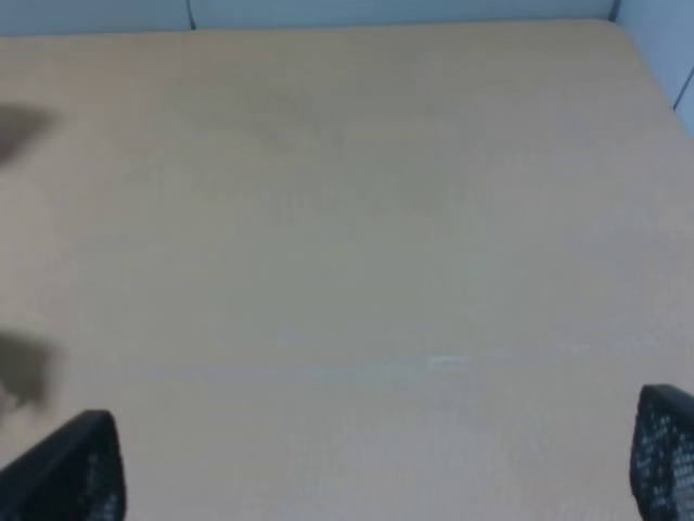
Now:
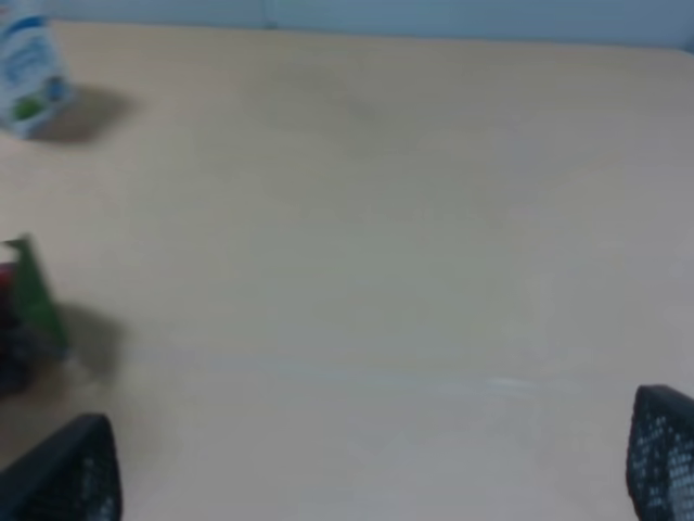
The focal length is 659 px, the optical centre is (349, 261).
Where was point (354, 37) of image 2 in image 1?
[275, 34]
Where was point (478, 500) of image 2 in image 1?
[429, 486]
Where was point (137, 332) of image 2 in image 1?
[68, 353]
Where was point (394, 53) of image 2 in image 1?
[316, 48]
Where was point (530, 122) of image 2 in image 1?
[456, 106]
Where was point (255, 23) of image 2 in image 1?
[172, 27]
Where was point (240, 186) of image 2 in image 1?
[167, 193]
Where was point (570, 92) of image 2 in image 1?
[493, 74]
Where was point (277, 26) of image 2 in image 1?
[195, 29]
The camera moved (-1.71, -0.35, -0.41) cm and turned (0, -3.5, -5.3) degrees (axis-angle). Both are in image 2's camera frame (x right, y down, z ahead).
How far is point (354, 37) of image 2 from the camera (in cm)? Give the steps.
Match in image 1: (275, 34)
Lens distortion: small
Without the rotation = (275, 34) rotated by (0, 3.5, 5.3) degrees = (337, 31)
Shift in x = 337 - 354 = -17 px
Pixels from centre = 337 - 349 = -12 px
Depth = (focal length × move right - pixels from centre × move ahead) / shift = (659 × (-1.71) - (-12) × (-0.41)) / (-17) = (-1126.89 - 4.92) / (-17) = -1131.81 / (-17) = 66.6 cm
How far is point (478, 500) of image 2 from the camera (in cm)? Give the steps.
Match in image 1: (429, 486)
Lens distortion: small
Without the rotation = (429, 486) rotated by (0, 3.5, 5.3) degrees = (449, 496)
Shift in x = 449 - 478 = -29 px
Pixels from centre = 449 - 349 = 100 px
Depth = (focal length × move right - pixels from centre × move ahead) / shift = (659 × (-1.71) - 100 × (-0.41)) / (-29) = (-1126.89 - (-41)) / (-29) = -1085.89 / (-29) = 37.4 cm
